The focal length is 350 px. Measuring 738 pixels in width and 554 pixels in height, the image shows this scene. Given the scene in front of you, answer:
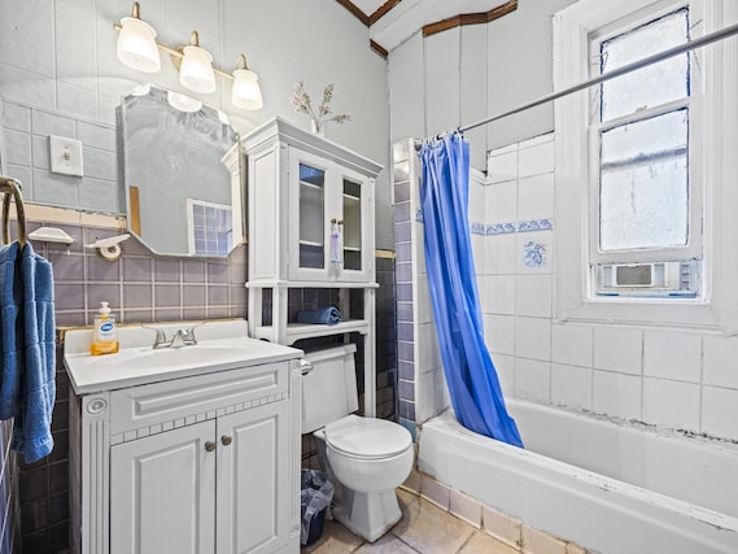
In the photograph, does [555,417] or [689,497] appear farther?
[555,417]

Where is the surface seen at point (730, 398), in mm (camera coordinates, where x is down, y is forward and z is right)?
(531, 1478, 1578)

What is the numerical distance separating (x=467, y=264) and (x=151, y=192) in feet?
4.77

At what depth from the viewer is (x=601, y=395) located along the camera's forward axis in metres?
1.81

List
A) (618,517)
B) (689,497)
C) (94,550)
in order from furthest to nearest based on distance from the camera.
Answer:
(689,497) → (618,517) → (94,550)

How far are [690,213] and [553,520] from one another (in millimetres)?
1520

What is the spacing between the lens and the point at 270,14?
1857mm

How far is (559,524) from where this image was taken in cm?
131

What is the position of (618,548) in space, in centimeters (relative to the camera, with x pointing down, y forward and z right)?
(94, 119, 87)

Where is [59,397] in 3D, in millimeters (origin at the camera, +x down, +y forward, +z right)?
(426, 1248, -1093)

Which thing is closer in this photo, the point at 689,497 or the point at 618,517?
the point at 618,517

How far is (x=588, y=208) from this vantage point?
1.91 meters

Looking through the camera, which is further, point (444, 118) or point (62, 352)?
point (444, 118)

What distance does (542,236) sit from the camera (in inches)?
79.4

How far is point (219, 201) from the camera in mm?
1623

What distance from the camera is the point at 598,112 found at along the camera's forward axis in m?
1.91

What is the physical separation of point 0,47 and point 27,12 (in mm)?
163

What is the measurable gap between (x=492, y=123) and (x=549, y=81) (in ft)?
1.23

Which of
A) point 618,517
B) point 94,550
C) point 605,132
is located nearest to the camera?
point 94,550

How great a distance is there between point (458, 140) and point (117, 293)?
1692 millimetres

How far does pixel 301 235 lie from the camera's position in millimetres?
1607

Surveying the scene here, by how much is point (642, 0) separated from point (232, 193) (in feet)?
7.41

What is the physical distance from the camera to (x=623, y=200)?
6.08 feet
